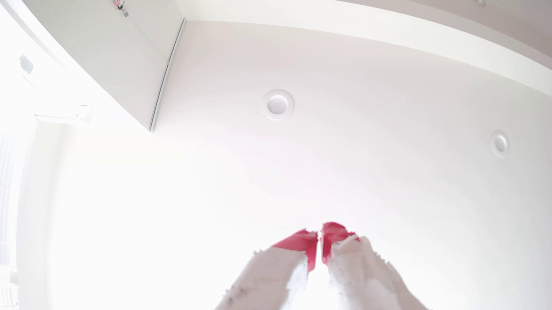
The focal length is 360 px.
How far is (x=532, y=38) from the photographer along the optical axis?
145.6cm

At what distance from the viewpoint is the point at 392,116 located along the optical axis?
1.500m

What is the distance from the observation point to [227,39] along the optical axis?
1598 millimetres

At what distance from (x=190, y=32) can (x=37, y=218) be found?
1.288 m

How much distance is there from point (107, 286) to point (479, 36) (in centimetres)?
212.1

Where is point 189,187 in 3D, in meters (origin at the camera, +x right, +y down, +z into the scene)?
(-0.421, 0.109, 1.436)

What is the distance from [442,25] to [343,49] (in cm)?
50.6

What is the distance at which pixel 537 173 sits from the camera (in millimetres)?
1445

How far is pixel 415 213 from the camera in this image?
1.407 m

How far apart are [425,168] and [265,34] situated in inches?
37.98

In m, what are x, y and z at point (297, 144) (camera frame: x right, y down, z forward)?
(0.031, -0.071, 1.472)

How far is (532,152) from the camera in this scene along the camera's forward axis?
57.83 inches

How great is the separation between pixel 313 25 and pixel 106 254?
1.447m

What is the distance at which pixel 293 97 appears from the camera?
152.1 cm

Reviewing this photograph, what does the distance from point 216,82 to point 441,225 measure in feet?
3.899

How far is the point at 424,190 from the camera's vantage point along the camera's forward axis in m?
1.429

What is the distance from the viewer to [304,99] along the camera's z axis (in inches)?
59.74

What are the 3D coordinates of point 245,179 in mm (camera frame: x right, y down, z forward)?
(-182, 70, 1442)

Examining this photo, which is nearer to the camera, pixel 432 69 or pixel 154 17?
pixel 154 17
